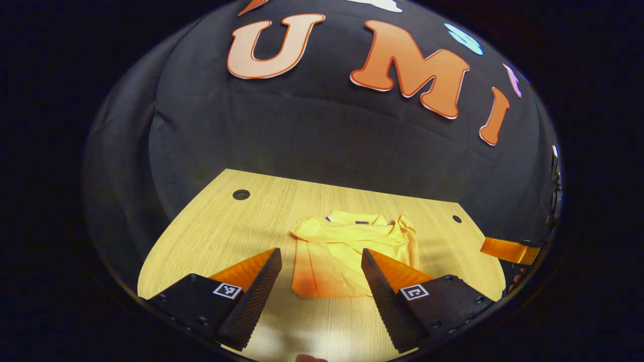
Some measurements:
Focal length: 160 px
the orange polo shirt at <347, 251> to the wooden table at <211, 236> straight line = 32.5 centimetres
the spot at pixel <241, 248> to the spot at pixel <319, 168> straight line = 36.9 centimetres
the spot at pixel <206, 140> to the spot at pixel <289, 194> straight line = 38.7 centimetres
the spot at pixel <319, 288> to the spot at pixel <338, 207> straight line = 28.3 centimetres
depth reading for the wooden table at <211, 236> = 30.3 centimetres
